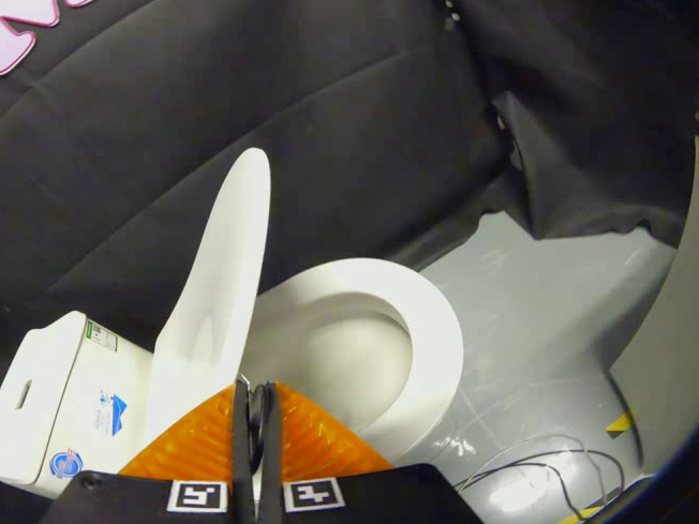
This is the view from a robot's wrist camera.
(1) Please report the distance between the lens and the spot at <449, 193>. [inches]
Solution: 37.4 in
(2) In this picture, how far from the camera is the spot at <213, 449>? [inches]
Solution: 3.5 in
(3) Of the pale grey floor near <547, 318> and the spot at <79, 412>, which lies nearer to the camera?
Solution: The spot at <79, 412>
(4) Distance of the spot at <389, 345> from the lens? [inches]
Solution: 21.3 in
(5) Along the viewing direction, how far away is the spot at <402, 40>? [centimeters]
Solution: 64.3 cm
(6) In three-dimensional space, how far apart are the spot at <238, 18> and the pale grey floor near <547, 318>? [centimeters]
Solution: 99.9 cm
